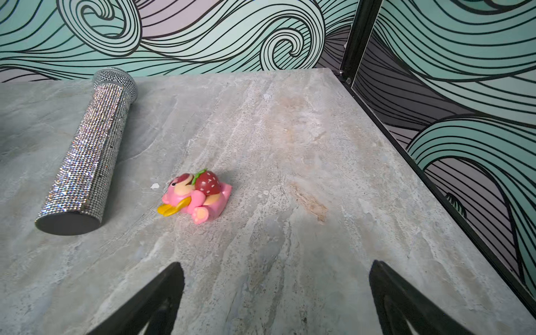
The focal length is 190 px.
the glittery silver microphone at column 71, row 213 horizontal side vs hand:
left
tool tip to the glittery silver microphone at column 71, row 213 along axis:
6 cm
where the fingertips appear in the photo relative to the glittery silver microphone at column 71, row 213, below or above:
below
